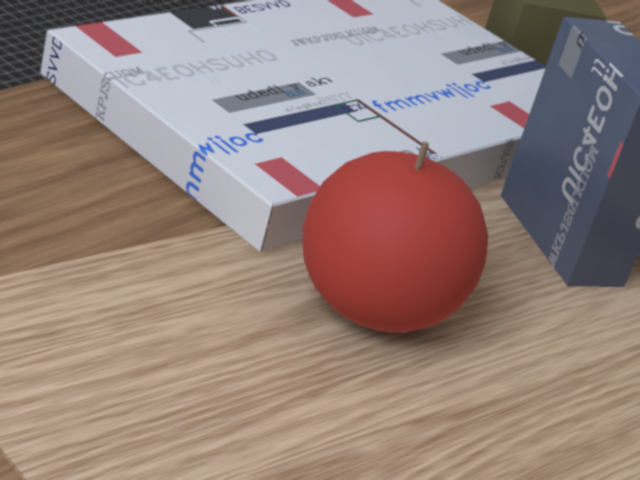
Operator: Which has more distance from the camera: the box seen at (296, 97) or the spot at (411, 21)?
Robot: the spot at (411, 21)
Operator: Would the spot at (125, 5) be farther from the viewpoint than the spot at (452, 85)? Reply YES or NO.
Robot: YES
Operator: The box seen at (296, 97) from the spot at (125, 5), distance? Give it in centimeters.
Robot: 162.9 cm
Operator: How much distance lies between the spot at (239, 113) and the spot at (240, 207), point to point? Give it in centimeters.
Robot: 5.8 cm
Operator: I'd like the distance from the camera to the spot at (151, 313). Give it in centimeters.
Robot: 51.0 cm
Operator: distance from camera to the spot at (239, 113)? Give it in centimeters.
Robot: 60.3 cm
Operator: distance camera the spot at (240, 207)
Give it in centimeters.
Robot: 56.1 cm
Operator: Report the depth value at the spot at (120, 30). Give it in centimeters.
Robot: 64.2 cm
